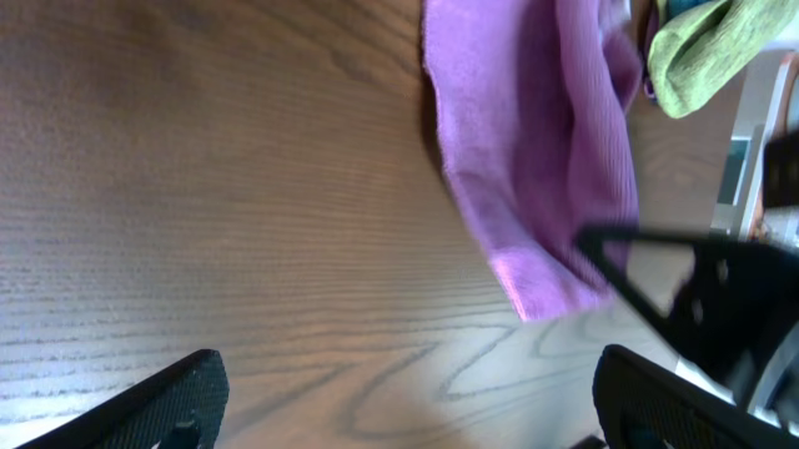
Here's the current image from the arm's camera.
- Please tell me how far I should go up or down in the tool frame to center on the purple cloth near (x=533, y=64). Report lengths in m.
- 0.046m up
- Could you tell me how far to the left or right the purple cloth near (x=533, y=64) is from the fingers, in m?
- 0.104m right
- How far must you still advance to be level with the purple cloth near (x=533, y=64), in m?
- 0.273m
